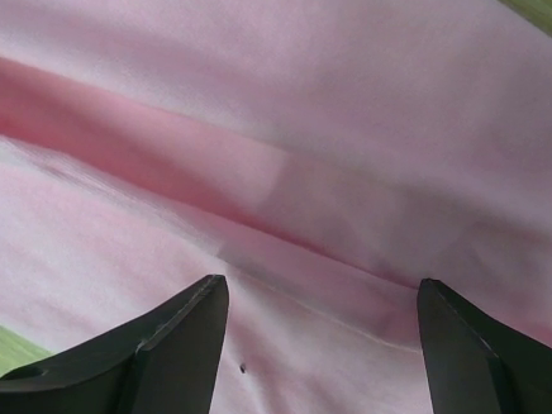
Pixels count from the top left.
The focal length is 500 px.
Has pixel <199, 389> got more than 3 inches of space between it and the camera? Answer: yep
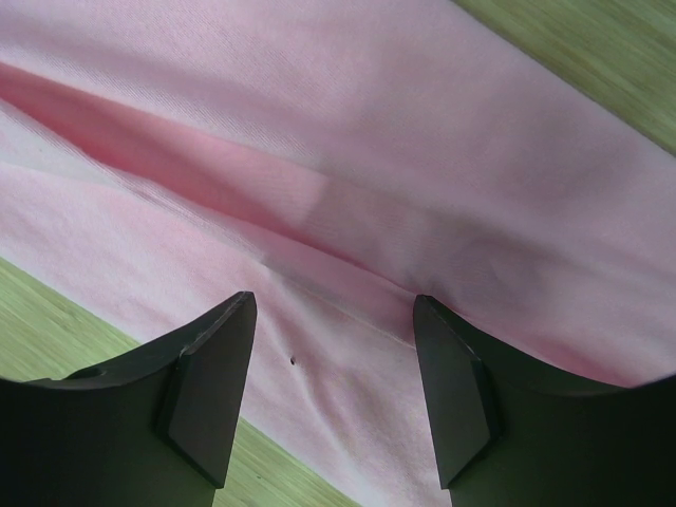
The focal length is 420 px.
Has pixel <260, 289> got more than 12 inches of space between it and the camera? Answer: nope
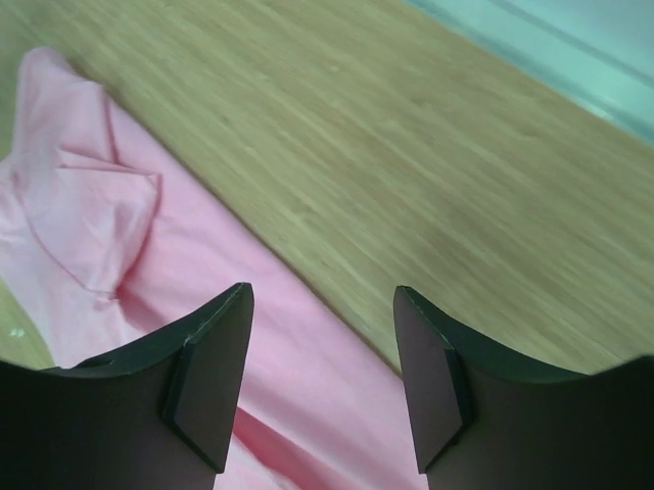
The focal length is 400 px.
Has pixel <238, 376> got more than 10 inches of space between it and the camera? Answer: nope
